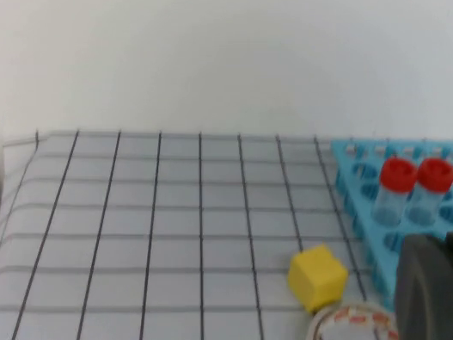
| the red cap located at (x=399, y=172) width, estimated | 0.030 meters |
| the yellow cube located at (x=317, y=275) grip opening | 0.052 meters |
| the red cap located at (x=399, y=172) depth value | 0.477 meters |
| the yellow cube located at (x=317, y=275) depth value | 0.464 meters |
